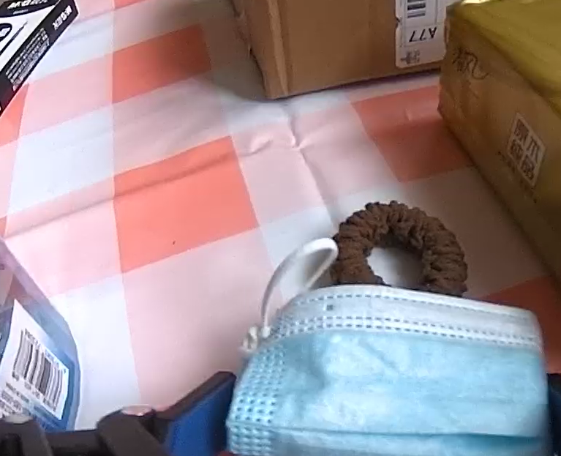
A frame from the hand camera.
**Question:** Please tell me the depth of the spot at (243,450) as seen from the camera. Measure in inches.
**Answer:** Approximately 4.6 inches.

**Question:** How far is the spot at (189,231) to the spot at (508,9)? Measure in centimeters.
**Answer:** ~14.5 centimeters

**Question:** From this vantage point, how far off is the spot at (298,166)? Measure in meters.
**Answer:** About 0.220 meters from the camera.

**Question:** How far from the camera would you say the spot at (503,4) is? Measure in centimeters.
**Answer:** I'd say 17.9 centimeters.

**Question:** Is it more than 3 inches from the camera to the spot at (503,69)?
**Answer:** Yep.

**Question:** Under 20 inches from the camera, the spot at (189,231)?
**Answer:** Yep.

